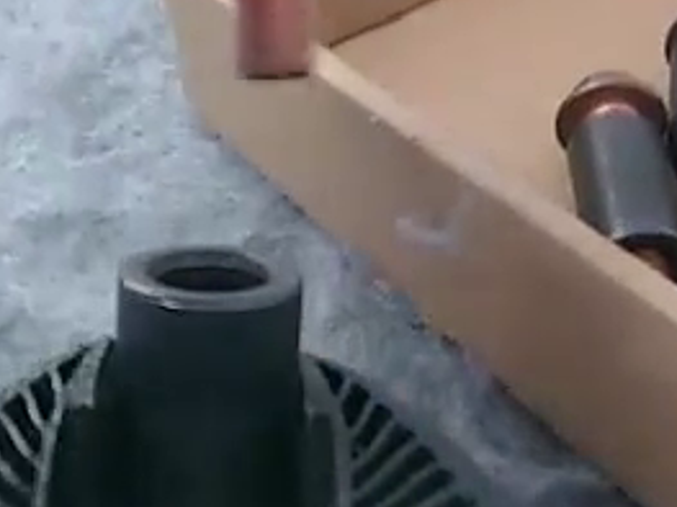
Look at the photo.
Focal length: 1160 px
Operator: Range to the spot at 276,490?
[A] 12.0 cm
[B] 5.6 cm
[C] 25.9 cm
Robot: [A]
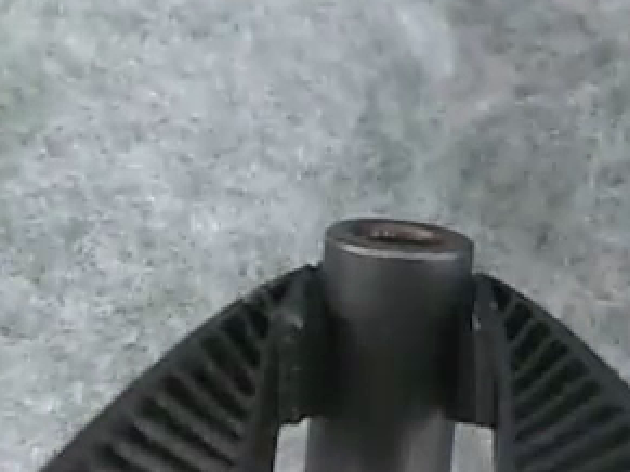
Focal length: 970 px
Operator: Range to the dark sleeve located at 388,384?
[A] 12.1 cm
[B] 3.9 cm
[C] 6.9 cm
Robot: [A]
